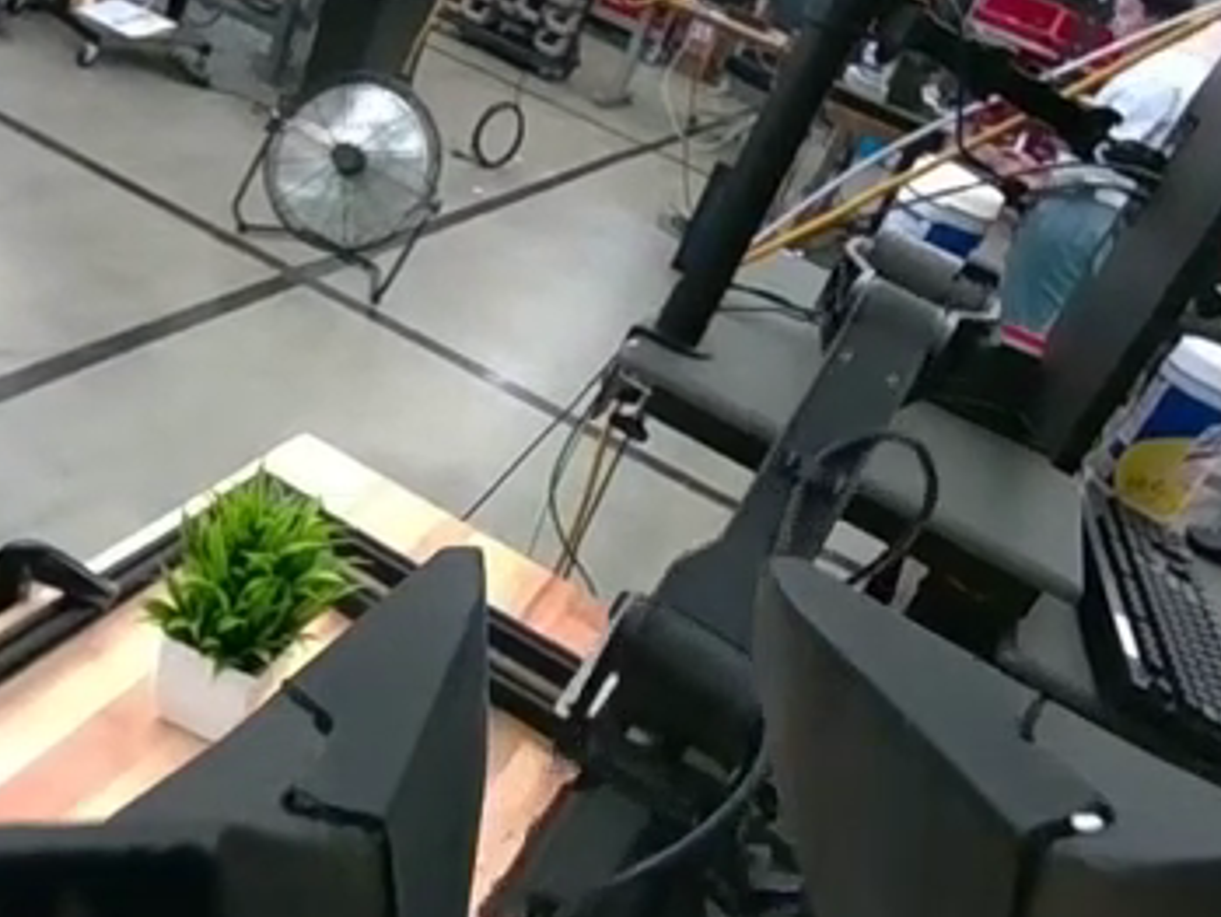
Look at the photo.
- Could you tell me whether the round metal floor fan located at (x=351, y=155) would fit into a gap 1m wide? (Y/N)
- Y
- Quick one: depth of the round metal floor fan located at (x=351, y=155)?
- 3.33m
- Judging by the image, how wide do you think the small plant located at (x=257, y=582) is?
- 0.11m
